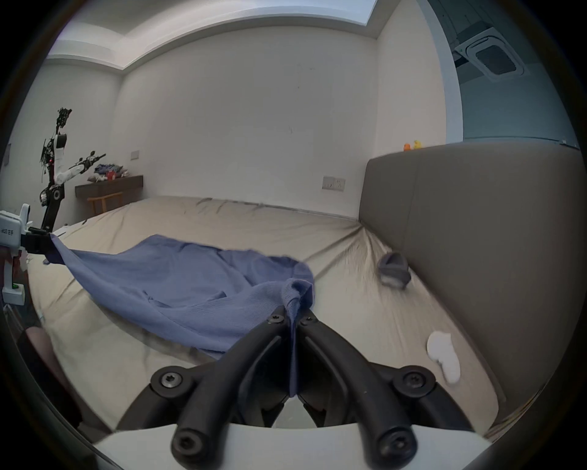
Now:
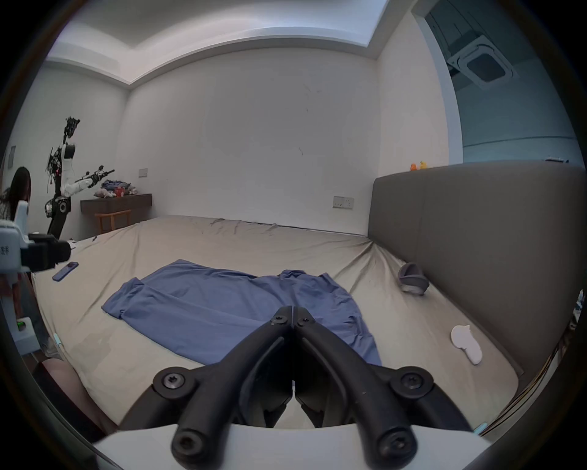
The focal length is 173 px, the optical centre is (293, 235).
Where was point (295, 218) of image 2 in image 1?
[283, 198]
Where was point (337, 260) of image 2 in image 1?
[314, 242]
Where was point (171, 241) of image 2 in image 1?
[153, 220]
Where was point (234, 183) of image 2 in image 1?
[223, 162]
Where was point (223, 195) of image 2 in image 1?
[211, 175]
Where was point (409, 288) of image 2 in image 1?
[388, 280]
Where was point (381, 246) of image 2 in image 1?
[369, 231]
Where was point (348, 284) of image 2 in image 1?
[317, 268]
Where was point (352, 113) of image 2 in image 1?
[347, 92]
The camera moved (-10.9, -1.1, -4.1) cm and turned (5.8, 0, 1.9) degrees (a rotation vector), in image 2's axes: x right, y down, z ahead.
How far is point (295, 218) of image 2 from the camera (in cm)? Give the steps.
Same point in image 1: (283, 198)
Lens distortion: small
With the camera's turn undone = (283, 198) rotated by (-5.8, 0, -1.9) degrees = (282, 216)
Parallax in x = 282 − 295 = -13 px
Pixels from centre = 282 − 293 = -11 px
Depth = (focal length × move right − pixels from centre × move ahead) / parallax = (173 × (-10.9) − (-11) × (-4.1)) / (-13) = (-1885.7 − 45.1) / (-13) = -1930.8 / (-13) = 148.5 cm
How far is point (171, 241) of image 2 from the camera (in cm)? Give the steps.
Same point in image 1: (153, 220)
Lens distortion: too large to triangulate
Depth ≈ 80.9 cm
